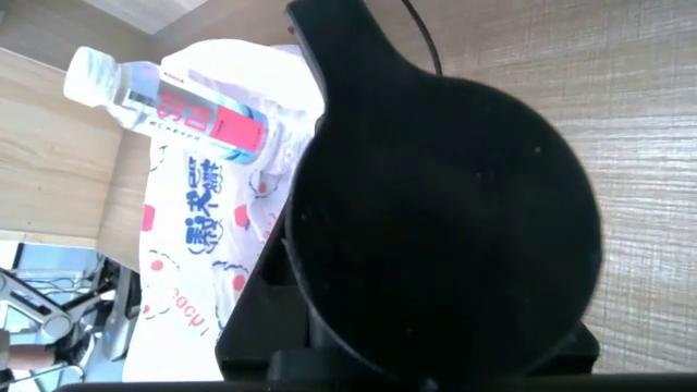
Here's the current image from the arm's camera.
In this image, the depth of the spot at pixel (215, 129) is roughly 0.31 m.
In this image, the depth of the spot at pixel (680, 150) is roughly 0.18 m.
In this image, the depth of the spot at pixel (288, 154) is roughly 0.38 m.
In this image, the depth of the spot at pixel (636, 124) is roughly 0.20 m.
